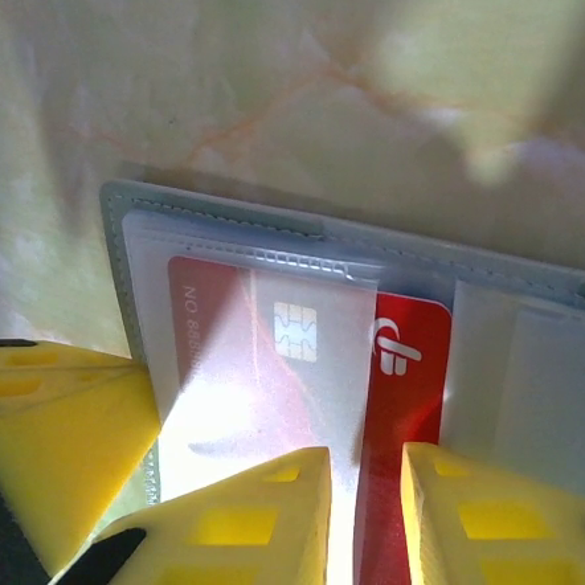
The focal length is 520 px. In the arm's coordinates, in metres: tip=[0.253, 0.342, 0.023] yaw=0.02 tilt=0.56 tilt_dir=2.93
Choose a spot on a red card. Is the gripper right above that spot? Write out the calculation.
Red card: at (405, 361)
Where the gripper would land: (383, 452)
Error right in the picture ≈ 0.004 m
Error up in the picture ≈ 0.021 m
Picture right, in the arm's axes = (cos(yaw), sin(yaw)) = (cos(0.02), sin(0.02)) = (1.000, 0.020)
Picture up, in the arm's axes = (-sin(yaw), cos(yaw)) = (-0.020, 1.000)
Move = error right * picture right + error up * picture up = 0.004 * (1.000, 0.020) + 0.021 * (-0.020, 1.000) = (0.004, 0.021) m
New position = tip + move = (0.253, 0.342) + (0.004, 0.021) = (0.257, 0.363) m
Length of the move = sqrt(0.004^2 + 0.021^2) = 0.021 m
Lined up (within 0.02 m)? 0.021 >= 0.02, so no
